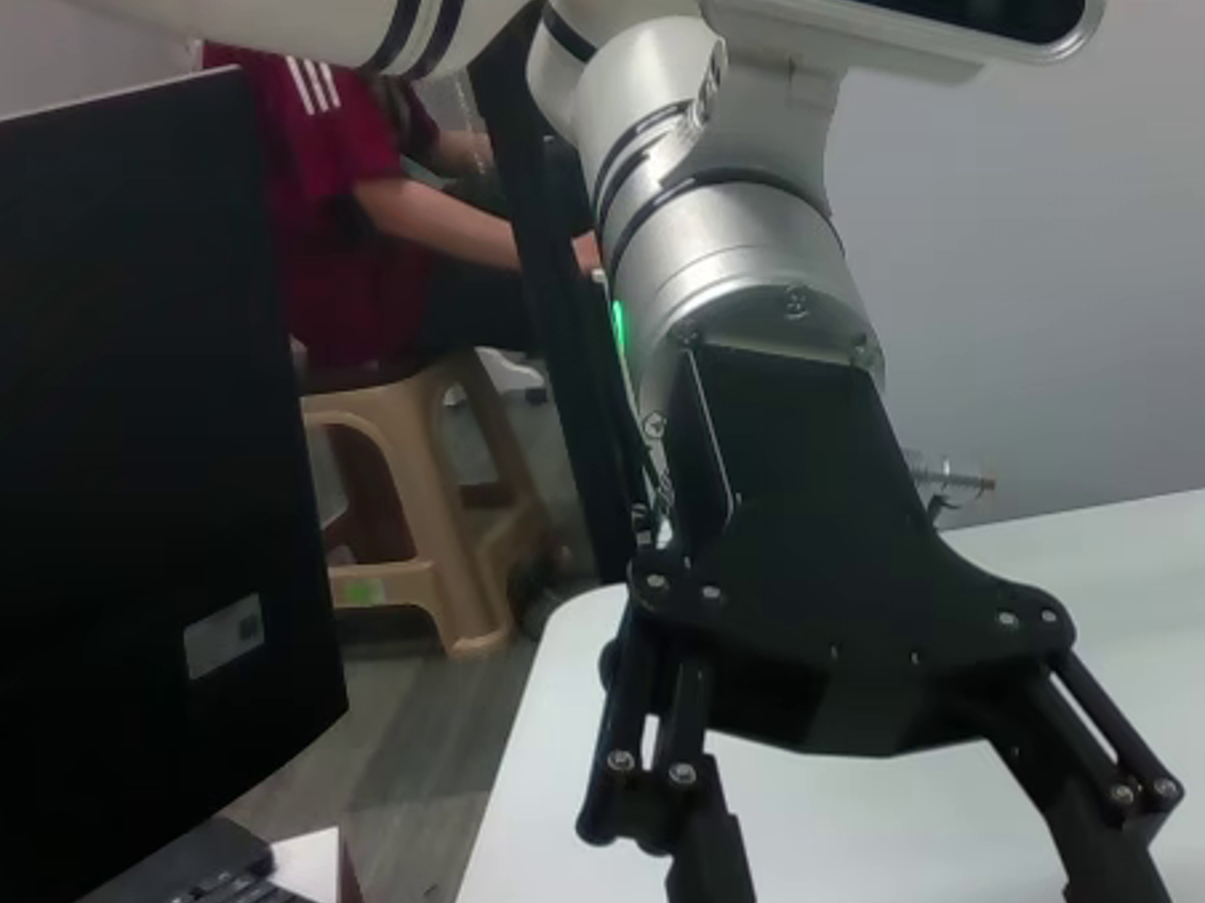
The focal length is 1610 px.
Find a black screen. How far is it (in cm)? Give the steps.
Pixel: (113, 491)
Edges: (150, 89), (150, 853)
Size in pixels = 853 − 89 = 764 px
Real size ≈ 36.0 cm
Depth = focal length × real size / size in pixels = 1610 × 36.0 / 764 = 75.9 cm
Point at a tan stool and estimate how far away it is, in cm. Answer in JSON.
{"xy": [419, 528], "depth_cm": 235.2}
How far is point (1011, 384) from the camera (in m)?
0.80
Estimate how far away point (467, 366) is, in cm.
246.9
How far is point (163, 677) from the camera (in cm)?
78.3
